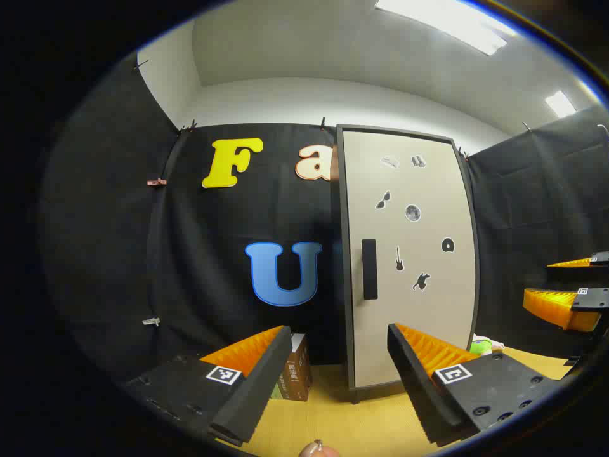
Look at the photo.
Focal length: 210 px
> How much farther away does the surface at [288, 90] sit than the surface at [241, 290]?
315mm
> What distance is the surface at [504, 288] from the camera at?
666mm
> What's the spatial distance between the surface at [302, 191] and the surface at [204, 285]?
678mm
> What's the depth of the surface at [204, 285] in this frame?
803mm
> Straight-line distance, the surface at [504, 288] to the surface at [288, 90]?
2019mm
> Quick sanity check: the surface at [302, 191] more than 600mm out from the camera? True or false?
true
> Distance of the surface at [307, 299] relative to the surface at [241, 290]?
301mm
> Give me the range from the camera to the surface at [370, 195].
484mm
